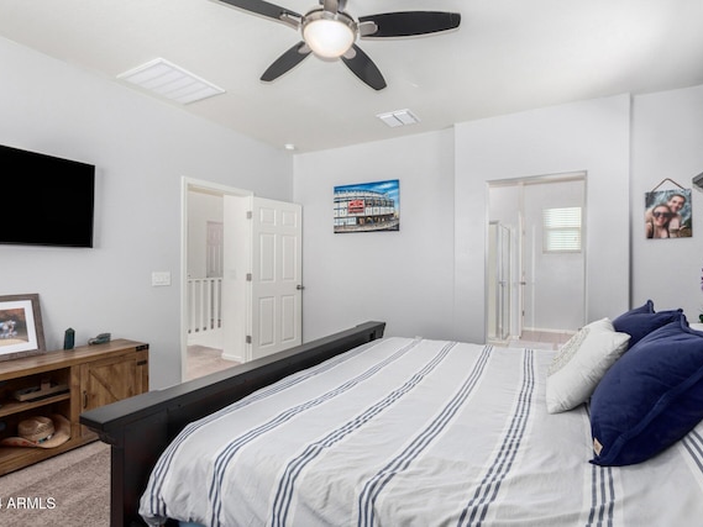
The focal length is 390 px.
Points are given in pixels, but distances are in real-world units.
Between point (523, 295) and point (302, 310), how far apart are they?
12.3 feet

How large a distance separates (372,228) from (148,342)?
2592 mm

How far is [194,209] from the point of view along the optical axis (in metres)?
6.65

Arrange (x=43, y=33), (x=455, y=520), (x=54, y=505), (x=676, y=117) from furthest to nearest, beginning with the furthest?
1. (x=676, y=117)
2. (x=43, y=33)
3. (x=54, y=505)
4. (x=455, y=520)

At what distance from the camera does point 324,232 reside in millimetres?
5009

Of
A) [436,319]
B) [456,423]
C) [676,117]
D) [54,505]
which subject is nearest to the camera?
[456,423]

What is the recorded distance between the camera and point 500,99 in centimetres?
335

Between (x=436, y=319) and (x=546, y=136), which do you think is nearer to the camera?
(x=546, y=136)

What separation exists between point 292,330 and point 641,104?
170 inches

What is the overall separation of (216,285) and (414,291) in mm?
3300

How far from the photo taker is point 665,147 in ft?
10.3

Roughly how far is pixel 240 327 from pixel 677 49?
4737 mm

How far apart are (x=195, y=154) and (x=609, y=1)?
3499 millimetres

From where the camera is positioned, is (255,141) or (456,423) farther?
(255,141)

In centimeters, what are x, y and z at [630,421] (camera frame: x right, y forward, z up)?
(74, 101, -42)

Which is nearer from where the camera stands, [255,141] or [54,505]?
[54,505]

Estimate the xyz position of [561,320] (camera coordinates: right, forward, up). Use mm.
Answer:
(3397, 6195, -919)

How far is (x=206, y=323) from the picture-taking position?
592 cm

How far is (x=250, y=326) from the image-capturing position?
4502 mm

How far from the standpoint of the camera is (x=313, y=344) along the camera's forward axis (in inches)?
87.2

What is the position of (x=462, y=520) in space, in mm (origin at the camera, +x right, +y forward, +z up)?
(252, 873, -581)

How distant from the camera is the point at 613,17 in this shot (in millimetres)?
2207

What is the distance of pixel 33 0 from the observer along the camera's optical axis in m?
2.22
